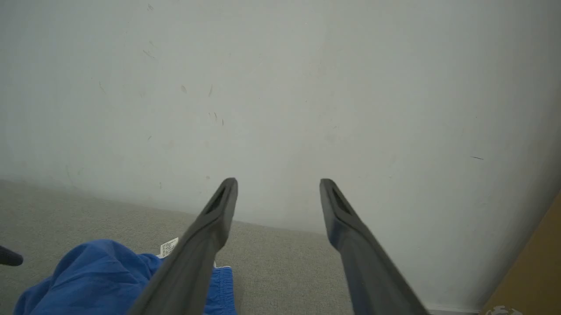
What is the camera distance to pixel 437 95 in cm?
48.3

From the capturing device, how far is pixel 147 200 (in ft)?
1.918

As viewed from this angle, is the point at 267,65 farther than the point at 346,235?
Yes

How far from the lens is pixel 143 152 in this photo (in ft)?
1.765

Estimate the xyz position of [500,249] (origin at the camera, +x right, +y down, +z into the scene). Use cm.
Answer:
(64.7, 27.5, 60.0)

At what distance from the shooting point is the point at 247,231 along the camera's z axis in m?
0.442

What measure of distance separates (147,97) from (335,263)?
1.763 feet

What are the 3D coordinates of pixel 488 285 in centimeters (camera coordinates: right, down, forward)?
(65.8, 41.1, 64.4)

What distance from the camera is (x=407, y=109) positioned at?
19.46 inches

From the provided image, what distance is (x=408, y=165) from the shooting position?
53.5cm

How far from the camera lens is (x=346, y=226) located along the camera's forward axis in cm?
7.6

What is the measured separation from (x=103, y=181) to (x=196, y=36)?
45.6 centimetres

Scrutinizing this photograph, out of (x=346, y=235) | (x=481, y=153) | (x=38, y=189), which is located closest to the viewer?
(x=346, y=235)

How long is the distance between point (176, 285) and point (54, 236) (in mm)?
420

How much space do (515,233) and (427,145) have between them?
1.345 feet

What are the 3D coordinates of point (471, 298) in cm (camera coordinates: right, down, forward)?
(61.8, 46.0, 65.9)

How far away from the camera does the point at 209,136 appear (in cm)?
52.1

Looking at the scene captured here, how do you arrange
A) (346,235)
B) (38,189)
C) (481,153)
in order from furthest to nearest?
(481,153)
(38,189)
(346,235)

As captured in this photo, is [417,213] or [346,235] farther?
[417,213]

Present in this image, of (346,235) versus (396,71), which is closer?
(346,235)

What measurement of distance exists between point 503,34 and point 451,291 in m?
0.720

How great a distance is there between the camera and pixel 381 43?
452mm

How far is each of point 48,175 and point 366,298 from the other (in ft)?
2.754
